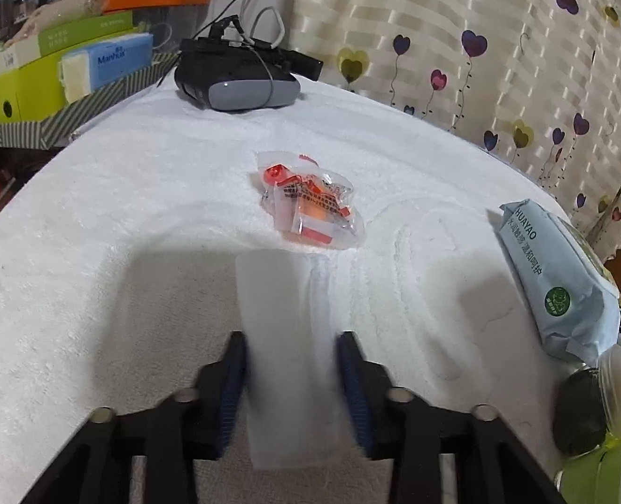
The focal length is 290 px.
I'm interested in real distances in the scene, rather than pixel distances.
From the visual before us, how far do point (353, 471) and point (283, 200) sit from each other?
0.470 feet

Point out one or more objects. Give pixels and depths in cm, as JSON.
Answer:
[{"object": "white towel", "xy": [104, 228], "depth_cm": 14.3}]

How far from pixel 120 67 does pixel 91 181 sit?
0.754 feet

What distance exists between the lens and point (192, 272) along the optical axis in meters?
0.140

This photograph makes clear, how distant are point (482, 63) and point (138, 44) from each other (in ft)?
2.177

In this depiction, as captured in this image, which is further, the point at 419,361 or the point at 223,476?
the point at 419,361

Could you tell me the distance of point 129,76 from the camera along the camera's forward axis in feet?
0.945

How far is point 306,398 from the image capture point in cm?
10.5

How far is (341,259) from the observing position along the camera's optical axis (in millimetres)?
173

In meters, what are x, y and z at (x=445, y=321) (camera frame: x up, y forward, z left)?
(-0.042, 0.161, -0.083)

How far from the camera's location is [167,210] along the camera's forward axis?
165 millimetres

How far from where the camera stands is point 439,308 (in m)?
0.167

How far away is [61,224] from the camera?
135 millimetres

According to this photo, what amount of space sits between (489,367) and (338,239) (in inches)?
4.98

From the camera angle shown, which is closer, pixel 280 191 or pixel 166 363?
pixel 166 363

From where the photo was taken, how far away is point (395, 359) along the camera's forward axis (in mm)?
136

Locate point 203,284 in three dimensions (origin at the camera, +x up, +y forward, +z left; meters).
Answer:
(-0.016, 0.138, 0.054)

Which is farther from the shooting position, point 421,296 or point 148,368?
point 421,296
